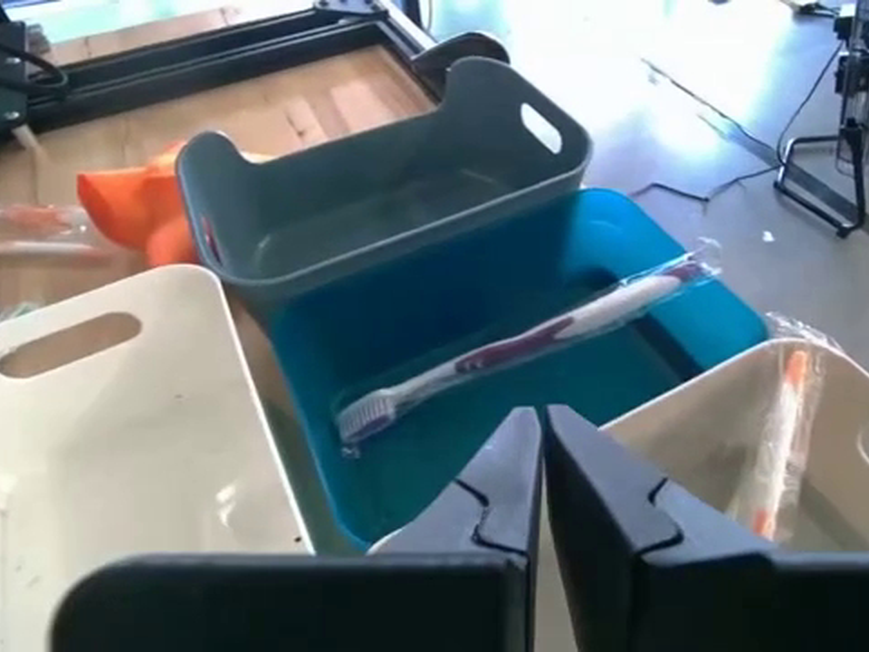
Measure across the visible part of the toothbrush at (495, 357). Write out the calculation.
Physical size ≈ 18.3 cm
Endpoints: (338, 429), (703, 264)
Size in pixels = √((703 − 338)² + (429 − 264)²) = 401 px
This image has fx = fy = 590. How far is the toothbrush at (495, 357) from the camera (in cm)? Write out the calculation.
Depth = focal length × physical size ÷ size in pixels = 590 × 18.3 ÷ 401 = 26.9 cm
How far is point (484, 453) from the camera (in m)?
0.083
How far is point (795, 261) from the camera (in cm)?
155.7
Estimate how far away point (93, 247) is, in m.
0.380
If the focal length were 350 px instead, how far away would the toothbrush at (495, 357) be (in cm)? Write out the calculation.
Depth = focal length × physical size ÷ size in pixels = 350 × 18.3 ÷ 401 = 16.0 cm
